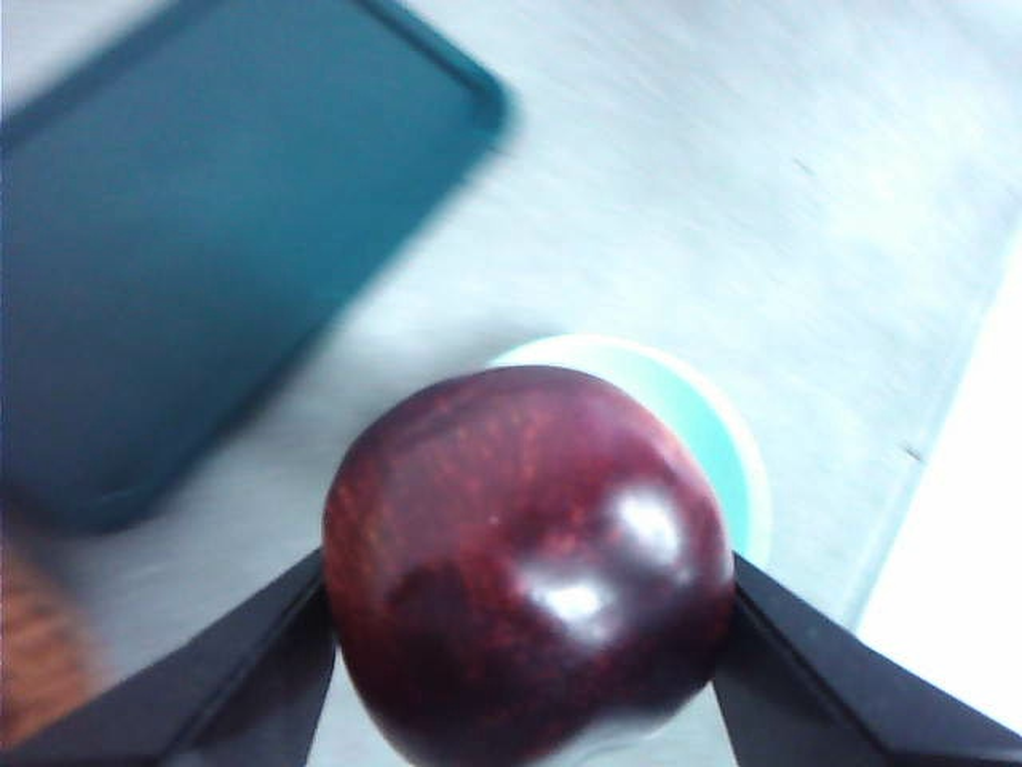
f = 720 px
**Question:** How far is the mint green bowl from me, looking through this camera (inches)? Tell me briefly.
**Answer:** About 11.0 inches.

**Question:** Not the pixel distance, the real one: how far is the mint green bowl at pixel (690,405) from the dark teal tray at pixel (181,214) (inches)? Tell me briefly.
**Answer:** About 8.8 inches apart.

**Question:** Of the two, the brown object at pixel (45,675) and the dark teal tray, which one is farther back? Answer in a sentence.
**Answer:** That would be the dark teal tray.

